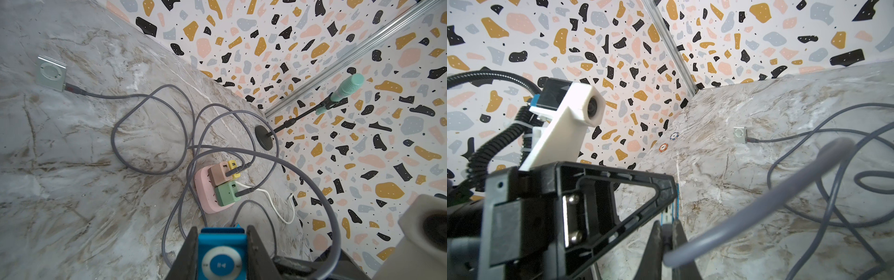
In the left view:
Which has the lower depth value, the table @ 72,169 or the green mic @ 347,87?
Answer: Looks like the table.
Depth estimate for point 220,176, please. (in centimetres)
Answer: Depth: 33 cm.
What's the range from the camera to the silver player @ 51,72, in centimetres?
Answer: The depth is 23 cm.
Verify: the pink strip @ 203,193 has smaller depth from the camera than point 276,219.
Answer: yes
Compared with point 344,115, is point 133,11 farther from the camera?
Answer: no
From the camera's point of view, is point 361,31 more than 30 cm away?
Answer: yes
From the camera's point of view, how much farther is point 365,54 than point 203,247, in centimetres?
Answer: Approximately 55 cm.
